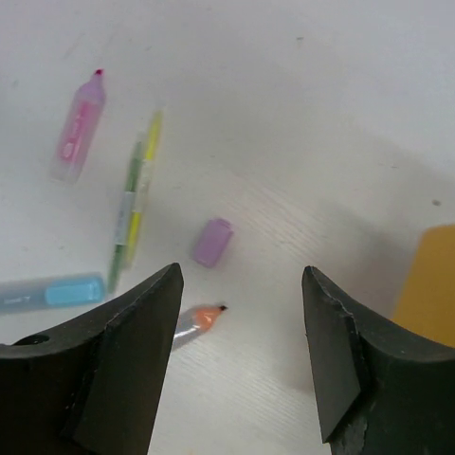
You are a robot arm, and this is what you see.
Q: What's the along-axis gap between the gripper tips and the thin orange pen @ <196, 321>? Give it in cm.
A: 7.1
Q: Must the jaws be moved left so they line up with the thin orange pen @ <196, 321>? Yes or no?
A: yes
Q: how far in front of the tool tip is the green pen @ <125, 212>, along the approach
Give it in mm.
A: 145
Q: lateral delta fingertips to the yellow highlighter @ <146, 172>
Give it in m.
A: 0.096 to the left
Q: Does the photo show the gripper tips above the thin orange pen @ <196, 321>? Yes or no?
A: yes
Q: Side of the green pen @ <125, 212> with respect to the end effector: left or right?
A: left
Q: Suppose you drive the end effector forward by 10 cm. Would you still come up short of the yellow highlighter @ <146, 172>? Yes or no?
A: yes
